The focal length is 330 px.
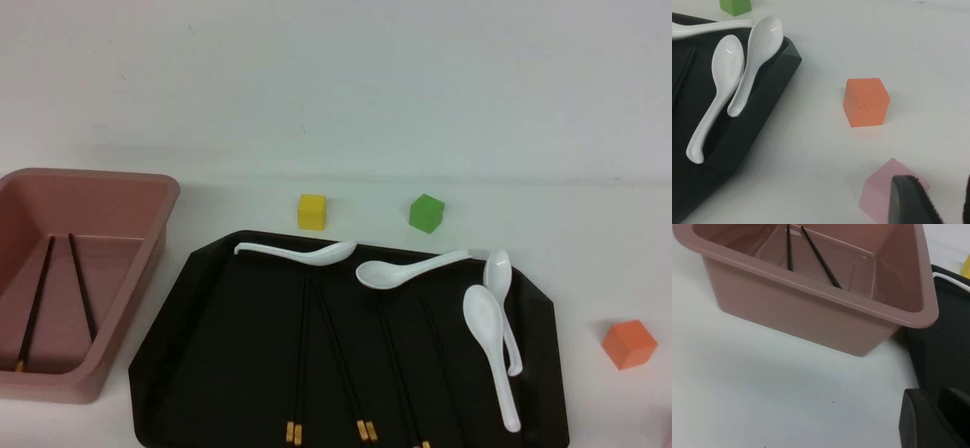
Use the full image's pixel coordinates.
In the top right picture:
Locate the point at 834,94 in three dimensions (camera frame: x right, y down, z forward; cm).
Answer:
(1.6, -2.0, 38.4)

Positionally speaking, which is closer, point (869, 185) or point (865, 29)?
point (869, 185)

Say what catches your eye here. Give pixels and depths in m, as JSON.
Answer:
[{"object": "tray", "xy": [758, 104], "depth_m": 0.316}, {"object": "pink cube", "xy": [879, 199], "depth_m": 0.247}]

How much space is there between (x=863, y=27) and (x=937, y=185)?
11.63 inches

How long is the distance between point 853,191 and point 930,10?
39.8 cm

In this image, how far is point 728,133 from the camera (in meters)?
0.283

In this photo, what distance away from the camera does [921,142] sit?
12.88 inches

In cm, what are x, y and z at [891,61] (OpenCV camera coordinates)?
(9.2, -6.7, 44.1)

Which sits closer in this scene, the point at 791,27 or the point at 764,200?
the point at 764,200

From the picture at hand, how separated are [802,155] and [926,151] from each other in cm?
11.8

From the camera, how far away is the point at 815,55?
1.465 feet

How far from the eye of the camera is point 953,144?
327 mm

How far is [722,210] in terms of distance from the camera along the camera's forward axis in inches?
10.31

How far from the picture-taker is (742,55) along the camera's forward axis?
1.199 ft

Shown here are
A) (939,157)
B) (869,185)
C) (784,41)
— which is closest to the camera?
(869,185)

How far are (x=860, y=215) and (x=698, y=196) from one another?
12.7cm

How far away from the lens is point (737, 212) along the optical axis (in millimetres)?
261

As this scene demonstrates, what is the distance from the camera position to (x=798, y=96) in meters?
0.379
